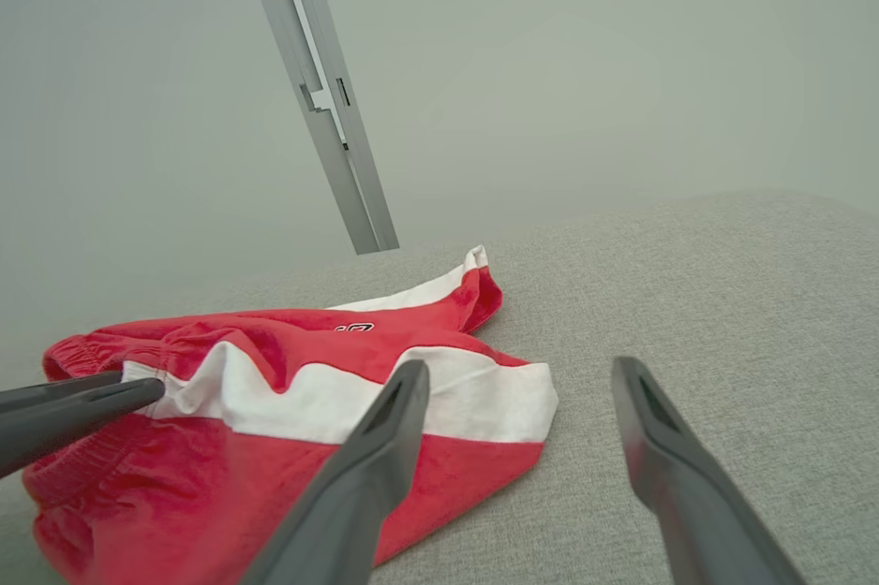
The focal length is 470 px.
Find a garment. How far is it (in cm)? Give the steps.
Location: (278, 374)
Edge pixels: (31, 496), (553, 385)
Apparent size = sqrt((553 - 31)**2 + (496 - 385)**2) = 534 px
Physical size ~ 24.2 cm
Depth = focal length * physical size / apparent size = 470 * 24.2 / 534 = 21.3 cm
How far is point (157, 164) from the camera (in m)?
0.671
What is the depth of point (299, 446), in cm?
17.2
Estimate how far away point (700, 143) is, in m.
0.706
